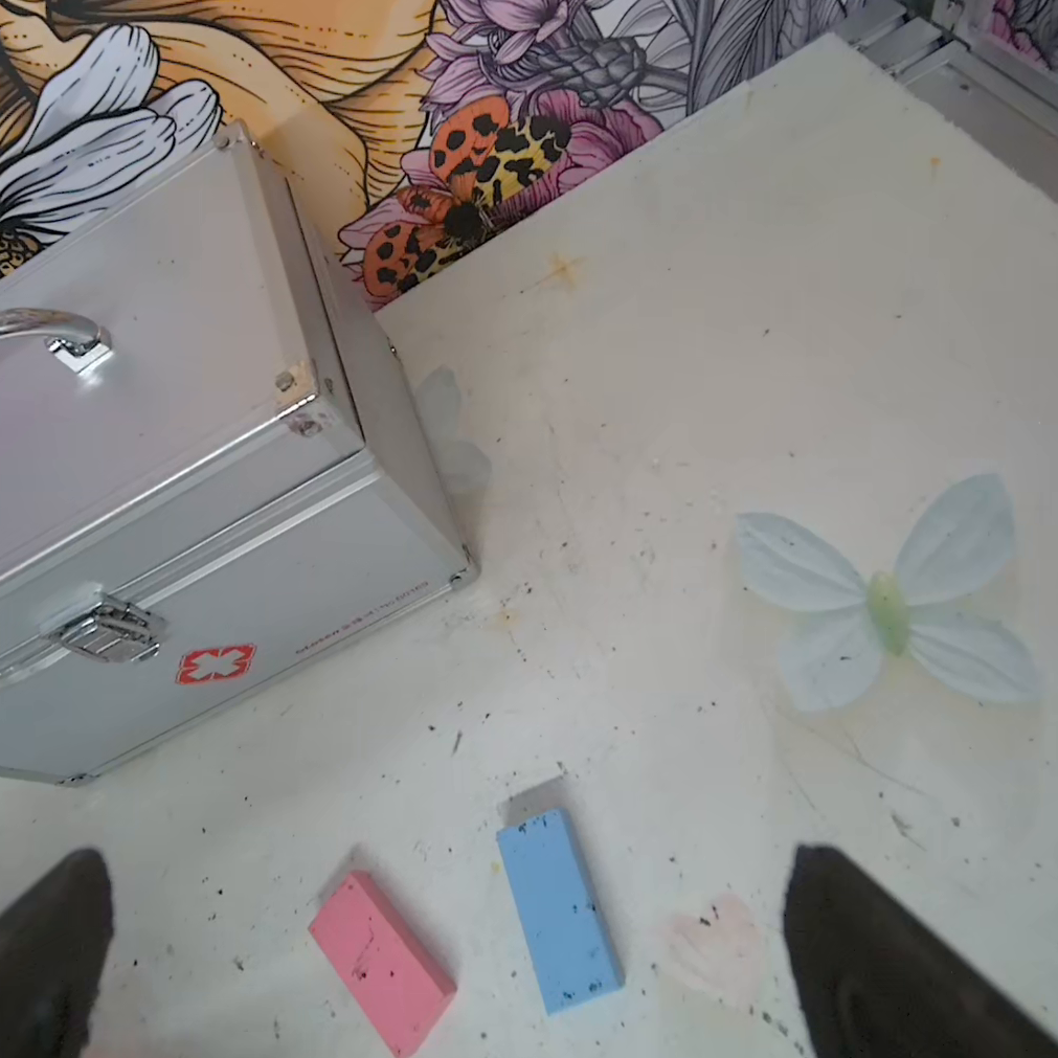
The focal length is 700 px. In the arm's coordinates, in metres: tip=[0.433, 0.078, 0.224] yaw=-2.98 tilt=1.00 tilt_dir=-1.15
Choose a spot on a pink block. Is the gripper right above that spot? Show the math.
Pink block: at (397, 980)
Spot straight below the gripper: (648, 882)
Error right in the picture ≈ -0.099 m
Error up in the picture ≈ -0.031 m
Picture right, in the arm's axes = (cos(yaw), sin(yaw)) = (cos(-2.98), sin(-2.98)) = (-0.987, -0.161)
Picture up, in the arm's axes = (-sin(yaw), cos(yaw)) = (0.161, -0.987)
Move = error right × picture right + error up × picture up = -0.099 × (-0.987, -0.161) + (-0.031) × (0.161, -0.987) = (0.093, 0.047) m
Target = tip + move = (0.433, 0.078) + (0.093, 0.047) = (0.526, 0.125) m
Distance to move = √(0.093² + 0.047²) = 0.104 m
Lined up (within 0.02 m)? 0.104 ≥ 0.02, so no
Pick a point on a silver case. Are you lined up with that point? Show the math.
Silver case: at (215, 482)
Spot straight below the gripper: (648, 882)
Error right in the picture ≈ -0.108 m
Error up in the picture ≈ 0.112 m
Picture right, in the arm's axes = (cos(yaw), sin(yaw)) = (cos(-2.98), sin(-2.98)) = (-0.987, -0.161)
Picture up, in the arm's axes = (-sin(yaw), cos(yaw)) = (0.161, -0.987)
Move = error right × picture right + error up × picture up = -0.108 × (-0.987, -0.161) + 0.112 × (0.161, -0.987) = (0.125, -0.093) m
Target = tip + move = (0.433, 0.078) + (0.125, -0.093) = (0.558, -0.015) m
Distance to move = √(0.125² + (-0.093)²) = 0.156 m
Lined up (within 0.02 m)? 0.156 ≥ 0.02, so no
